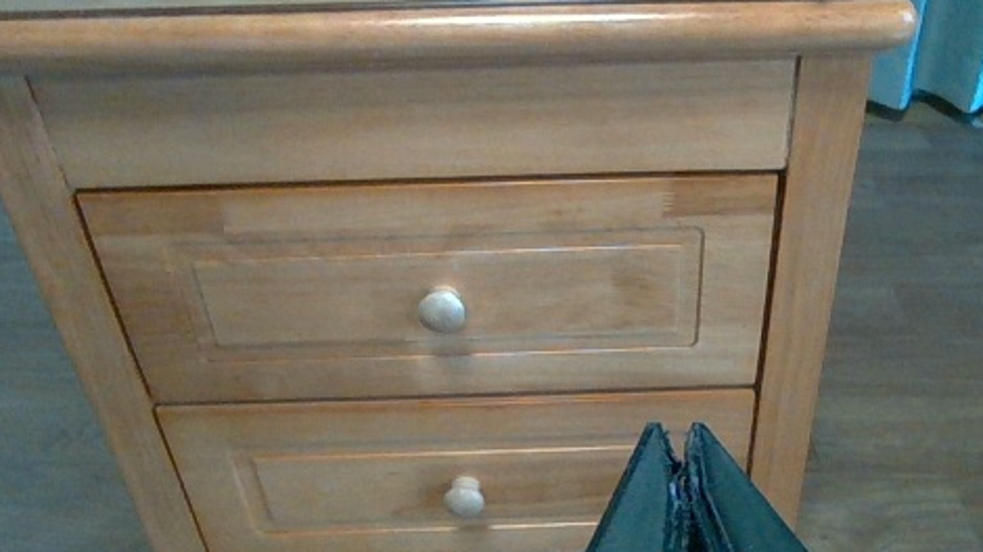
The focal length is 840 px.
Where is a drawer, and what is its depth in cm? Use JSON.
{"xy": [258, 293], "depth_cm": 46.6}
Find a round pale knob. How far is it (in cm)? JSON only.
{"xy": [463, 498], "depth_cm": 53.2}
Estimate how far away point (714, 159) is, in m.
0.429
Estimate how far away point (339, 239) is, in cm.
44.9
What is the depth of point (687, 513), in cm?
8.2
